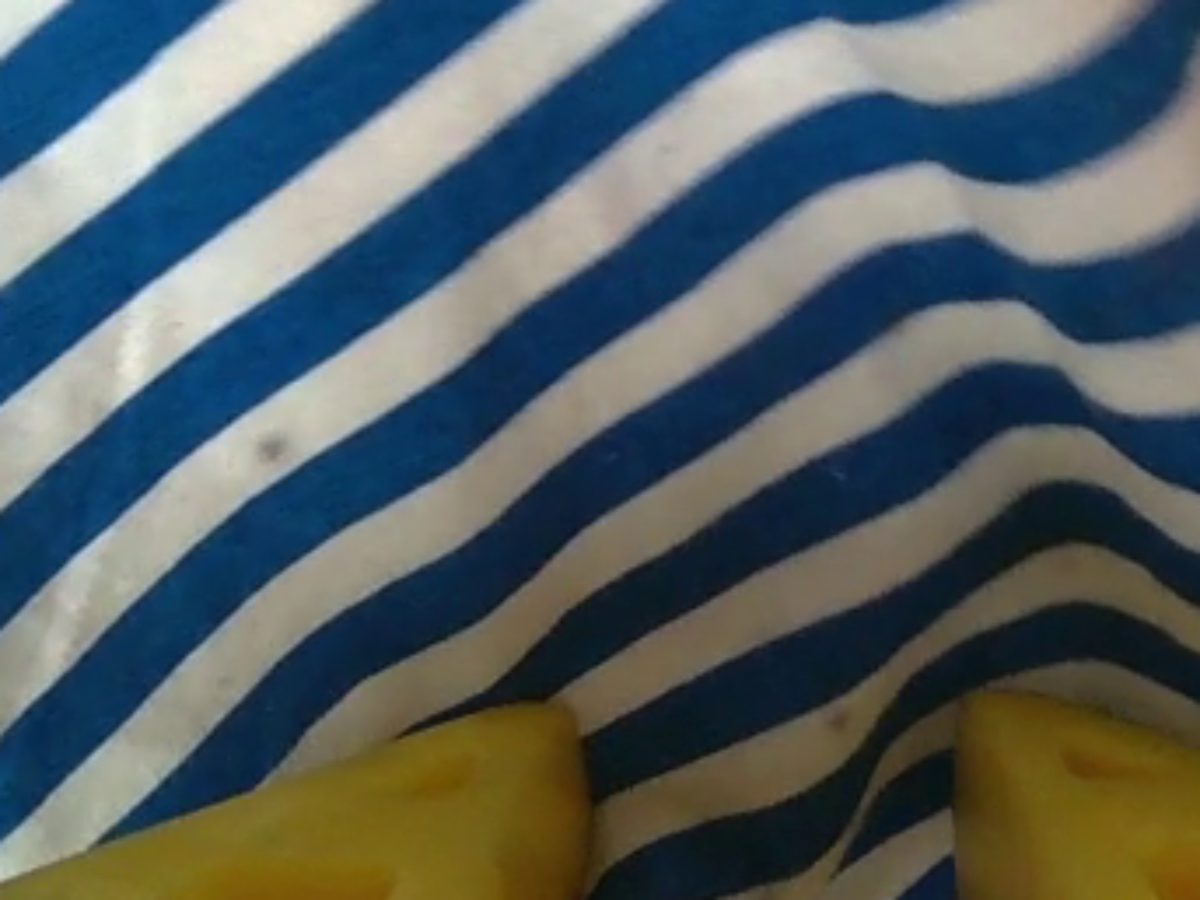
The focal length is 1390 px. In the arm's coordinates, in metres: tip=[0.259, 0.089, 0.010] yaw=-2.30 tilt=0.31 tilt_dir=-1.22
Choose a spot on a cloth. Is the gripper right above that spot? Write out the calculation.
Cloth: at (477, 54)
Spot straight below the gripper: (760, 770)
Error right in the picture ≈ -0.016 m
Error up in the picture ≈ 0.048 m
Picture right, in the arm's axes = (cos(yaw), sin(yaw)) = (cos(-2.30), sin(-2.30)) = (-0.666, -0.746)
Picture up, in the arm's axes = (-sin(yaw), cos(yaw)) = (0.746, -0.666)
Move = error right * picture right + error up * picture up = -0.016 * (-0.666, -0.746) + 0.048 * (0.746, -0.666) = (0.046, -0.020) m
Target = tip + move = (0.259, 0.089) + (0.046, -0.020) = (0.305, 0.069) m
Length of the move = sqrt(0.046^2 + (-0.020)^2) = 0.050 m
Lined up (within 0.02 m)? 0.050 >= 0.02, so no
